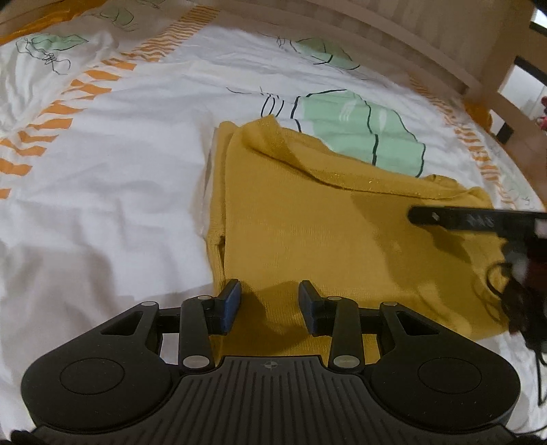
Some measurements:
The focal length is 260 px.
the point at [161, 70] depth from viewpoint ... 29.6 centimeters
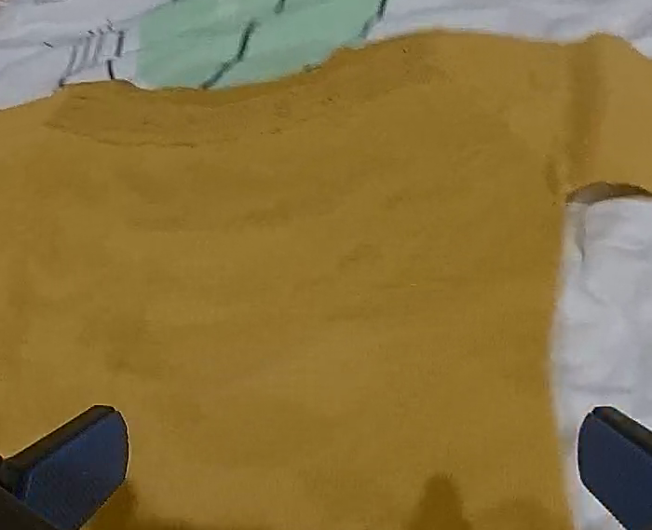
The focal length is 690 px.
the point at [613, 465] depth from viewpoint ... 10.8 centimeters
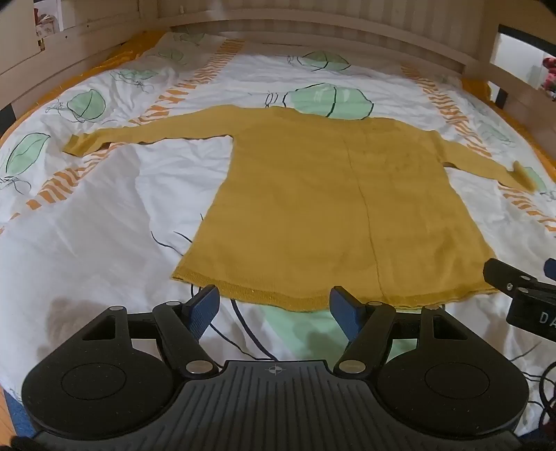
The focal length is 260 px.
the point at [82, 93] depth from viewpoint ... 46.3 centimeters
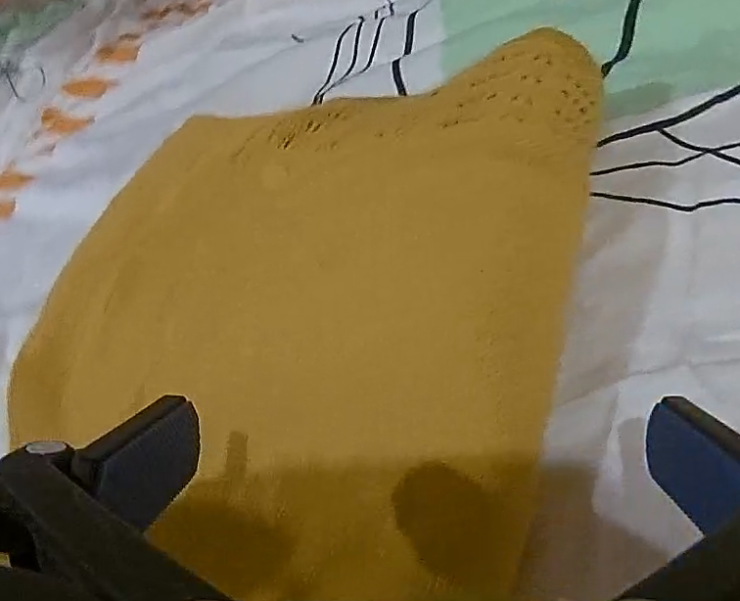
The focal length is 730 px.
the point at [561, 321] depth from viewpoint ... 17.8 centimeters
